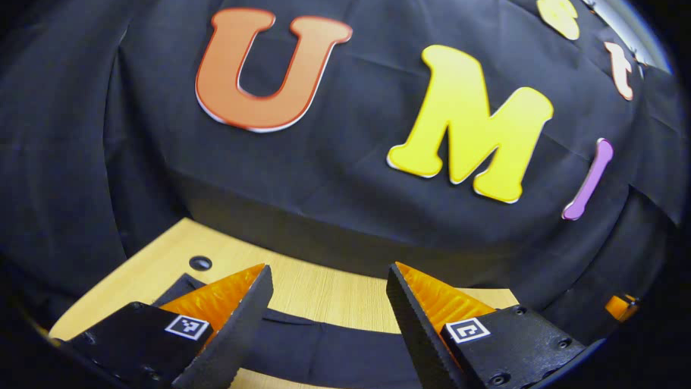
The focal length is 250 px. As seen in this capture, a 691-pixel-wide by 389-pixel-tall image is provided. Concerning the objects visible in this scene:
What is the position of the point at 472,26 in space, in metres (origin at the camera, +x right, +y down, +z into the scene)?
(0.268, -0.382, 0.330)

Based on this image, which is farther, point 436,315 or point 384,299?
point 384,299

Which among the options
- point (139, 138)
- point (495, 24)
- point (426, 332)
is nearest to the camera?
point (426, 332)

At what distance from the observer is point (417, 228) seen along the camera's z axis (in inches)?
19.89

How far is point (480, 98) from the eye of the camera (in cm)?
39.4

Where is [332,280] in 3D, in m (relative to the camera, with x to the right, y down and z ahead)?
(-0.030, 0.241, 0.565)

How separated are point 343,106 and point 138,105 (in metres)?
0.495

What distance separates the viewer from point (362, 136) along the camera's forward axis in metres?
0.438

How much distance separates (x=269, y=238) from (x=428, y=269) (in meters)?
0.413

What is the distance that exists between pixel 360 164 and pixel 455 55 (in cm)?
31.4

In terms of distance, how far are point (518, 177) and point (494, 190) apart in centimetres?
7.5

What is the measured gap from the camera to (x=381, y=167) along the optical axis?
0.458 meters

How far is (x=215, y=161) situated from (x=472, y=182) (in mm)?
543

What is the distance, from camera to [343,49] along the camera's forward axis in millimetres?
379

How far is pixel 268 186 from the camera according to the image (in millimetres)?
477

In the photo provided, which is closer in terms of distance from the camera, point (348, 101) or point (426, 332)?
point (426, 332)

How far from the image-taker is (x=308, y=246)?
558 mm

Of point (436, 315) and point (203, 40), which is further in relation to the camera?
point (203, 40)

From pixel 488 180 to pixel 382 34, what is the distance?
0.401 meters

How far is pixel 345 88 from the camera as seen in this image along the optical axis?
407 millimetres

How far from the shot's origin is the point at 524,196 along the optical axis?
0.472m

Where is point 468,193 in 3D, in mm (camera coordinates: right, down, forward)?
(261, 3, 470)

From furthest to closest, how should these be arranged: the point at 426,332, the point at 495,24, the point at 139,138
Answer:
the point at 139,138 → the point at 495,24 → the point at 426,332
